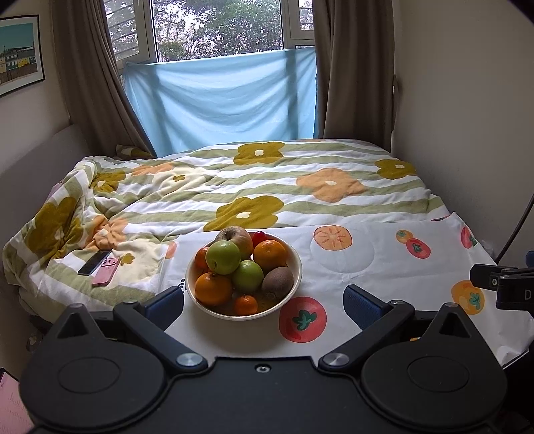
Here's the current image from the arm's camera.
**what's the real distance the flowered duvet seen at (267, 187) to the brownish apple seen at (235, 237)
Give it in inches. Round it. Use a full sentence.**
The brownish apple seen at (235, 237) lies at a distance from the flowered duvet seen at (267, 187) of about 25 in.

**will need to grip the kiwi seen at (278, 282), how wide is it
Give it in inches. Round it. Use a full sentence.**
Edge to edge, the kiwi seen at (278, 282) spans 2 in.

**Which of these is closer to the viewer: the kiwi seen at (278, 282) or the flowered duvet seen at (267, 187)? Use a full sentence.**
Looking at the kiwi seen at (278, 282) and the flowered duvet seen at (267, 187), the camera sits closer to the kiwi.

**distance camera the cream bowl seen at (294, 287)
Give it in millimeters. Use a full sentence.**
Relative to the camera, the cream bowl seen at (294, 287) sits at a depth of 379 mm.

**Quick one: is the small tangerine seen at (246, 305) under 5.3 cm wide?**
yes

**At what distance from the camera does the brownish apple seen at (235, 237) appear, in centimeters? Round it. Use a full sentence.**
The brownish apple seen at (235, 237) is at a depth of 43 cm.

